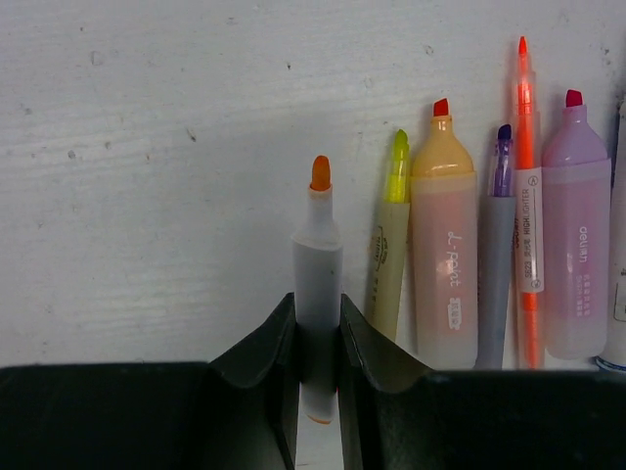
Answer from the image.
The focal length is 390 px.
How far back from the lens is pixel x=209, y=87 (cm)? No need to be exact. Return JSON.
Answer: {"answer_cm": 13}
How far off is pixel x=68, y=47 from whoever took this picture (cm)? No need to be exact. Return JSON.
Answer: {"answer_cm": 13}
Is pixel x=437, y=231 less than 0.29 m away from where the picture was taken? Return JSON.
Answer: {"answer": true}
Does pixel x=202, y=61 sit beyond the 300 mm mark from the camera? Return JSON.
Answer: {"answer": false}
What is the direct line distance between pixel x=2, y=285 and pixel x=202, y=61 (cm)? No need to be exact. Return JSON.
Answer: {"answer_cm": 11}
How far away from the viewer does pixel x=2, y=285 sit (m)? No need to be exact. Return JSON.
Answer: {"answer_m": 0.15}
